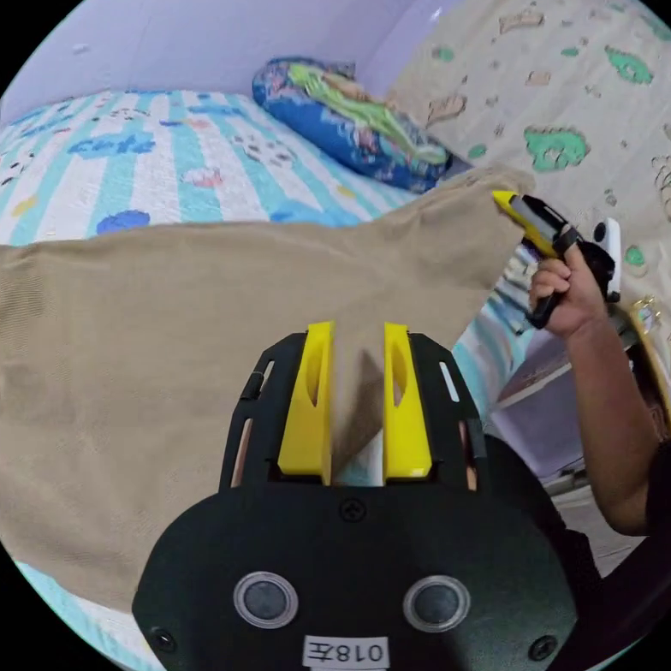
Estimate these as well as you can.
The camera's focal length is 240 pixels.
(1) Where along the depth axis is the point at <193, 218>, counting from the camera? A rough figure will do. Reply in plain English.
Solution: Looking through the camera, the point at <193, 218> is about 29 cm away.
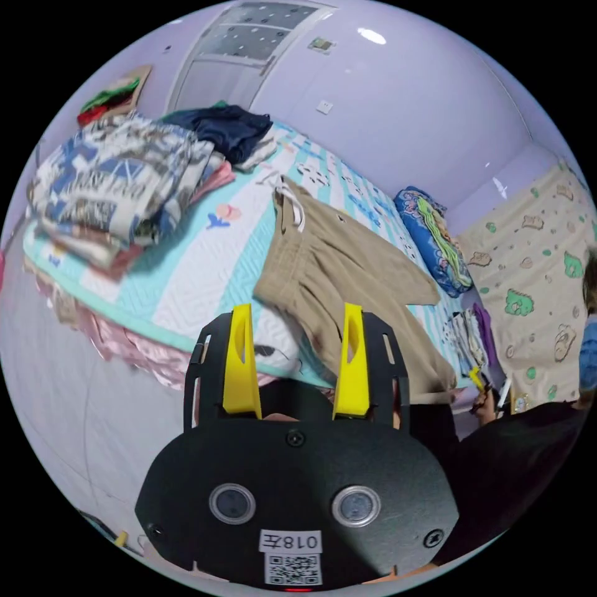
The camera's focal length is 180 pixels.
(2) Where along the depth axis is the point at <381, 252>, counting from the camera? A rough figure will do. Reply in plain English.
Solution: Looking through the camera, the point at <381, 252> is about 62 cm away.
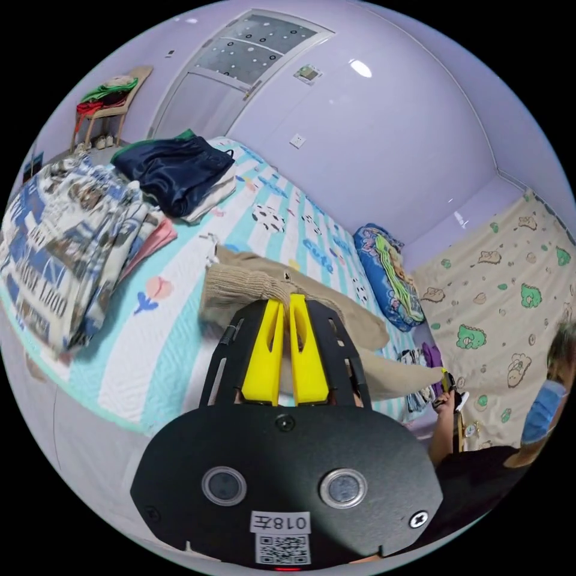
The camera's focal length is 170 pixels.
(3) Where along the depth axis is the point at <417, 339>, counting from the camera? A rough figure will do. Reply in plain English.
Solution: Looking through the camera, the point at <417, 339> is about 129 cm away.
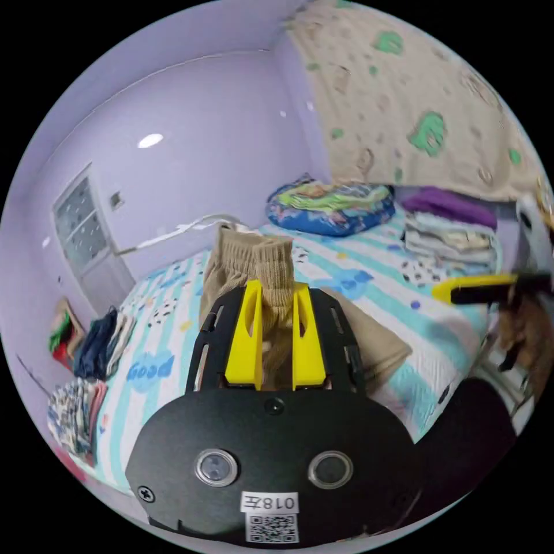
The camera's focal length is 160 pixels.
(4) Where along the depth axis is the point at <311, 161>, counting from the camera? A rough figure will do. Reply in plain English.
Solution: Looking through the camera, the point at <311, 161> is about 150 cm away.
